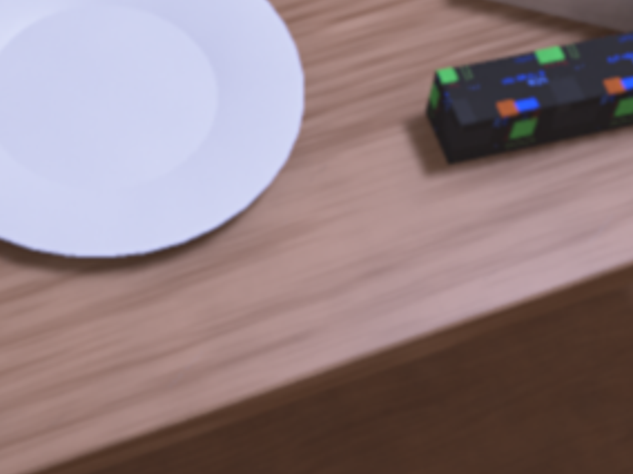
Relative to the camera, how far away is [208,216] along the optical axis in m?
0.841

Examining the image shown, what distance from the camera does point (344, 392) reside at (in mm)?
1517

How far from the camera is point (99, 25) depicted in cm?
92.3

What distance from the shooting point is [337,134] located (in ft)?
2.948

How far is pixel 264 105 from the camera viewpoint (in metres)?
0.891

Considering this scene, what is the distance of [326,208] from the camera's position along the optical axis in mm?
868
